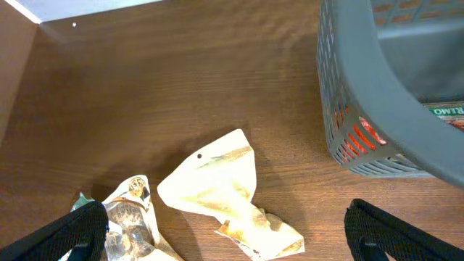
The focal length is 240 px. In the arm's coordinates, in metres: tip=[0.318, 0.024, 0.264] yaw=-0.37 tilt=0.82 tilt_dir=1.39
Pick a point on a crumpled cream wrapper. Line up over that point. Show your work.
Crumpled cream wrapper: at (217, 189)
Where the gripper would land: (267, 215)
Gap right in the picture ≈ -0.068 m
Gap up in the picture ≈ 0.034 m
Picture right, in the arm's axes = (cos(yaw), sin(yaw)) = (cos(-0.37), sin(-0.37)) = (0.932, -0.362)
Picture up, in the arm's axes = (-sin(yaw), cos(yaw)) = (0.362, 0.932)
Move = gap right * picture right + gap up * picture up = -0.068 * (0.932, -0.362) + 0.034 * (0.362, 0.932) = (-0.051, 0.056) m
Target = tip + move = (0.318, 0.024) + (-0.051, 0.056) = (0.267, 0.080) m
Length of the move = sqrt((-0.051)^2 + 0.056^2) = 0.076 m
Already lined up (within 0.02 m)? 0.076 >= 0.02, so no
